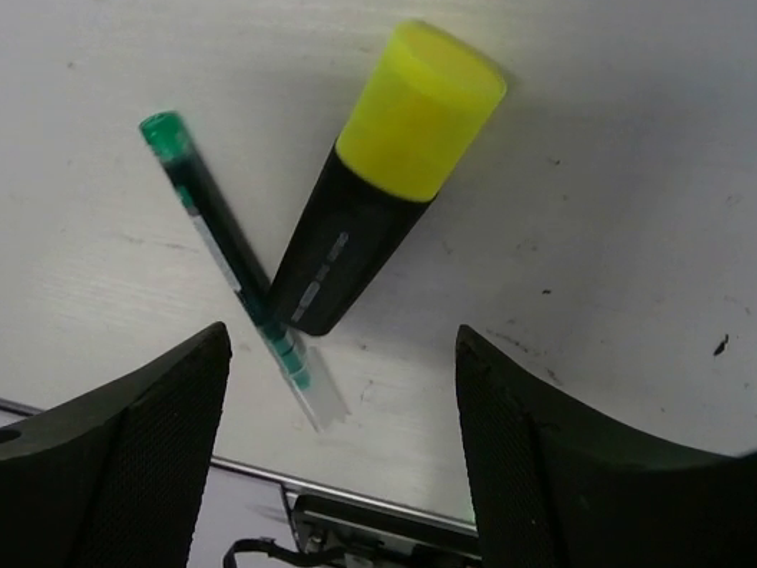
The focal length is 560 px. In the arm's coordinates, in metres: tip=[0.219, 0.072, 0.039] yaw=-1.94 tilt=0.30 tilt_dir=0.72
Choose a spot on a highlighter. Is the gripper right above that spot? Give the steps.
Highlighter: at (432, 92)
Spot straight below the gripper: (359, 290)
Gap right in the image ≈ 0.016 m
Gap up in the image ≈ 0.064 m
Image right, in the arm's axes = (cos(yaw), sin(yaw)) = (cos(-1.94), sin(-1.94)) = (-0.361, -0.933)
Image up, in the arm's axes = (-sin(yaw), cos(yaw)) = (0.933, -0.361)
Move = gap right × image right + gap up × image up = 0.016 × (-0.361, -0.933) + 0.064 × (0.933, -0.361) = (0.054, -0.038) m
Target = tip + move = (0.219, 0.072) + (0.054, -0.038) = (0.273, 0.034) m
Length of the move = √(0.054² + (-0.038)²) = 0.066 m
Lined up (within 0.02 m)? 0.066 ≥ 0.02, so no
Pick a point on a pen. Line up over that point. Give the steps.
Pen: at (165, 132)
Spot straight below the gripper: (359, 290)
Gap right in the image ≈ -0.056 m
Gap up in the image ≈ 0.039 m
Image right, in the arm's axes = (cos(yaw), sin(yaw)) = (cos(-1.94), sin(-1.94)) = (-0.361, -0.933)
Image up, in the arm's axes = (-sin(yaw), cos(yaw)) = (0.933, -0.361)
Move = gap right × image right + gap up × image up = -0.056 × (-0.361, -0.933) + 0.039 × (0.933, -0.361) = (0.057, 0.038) m
Target = tip + move = (0.219, 0.072) + (0.057, 0.038) = (0.276, 0.110) m
Length of the move = √(0.057² + 0.038²) = 0.069 m
Already lined up (within 0.02 m)? 0.069 ≥ 0.02, so no
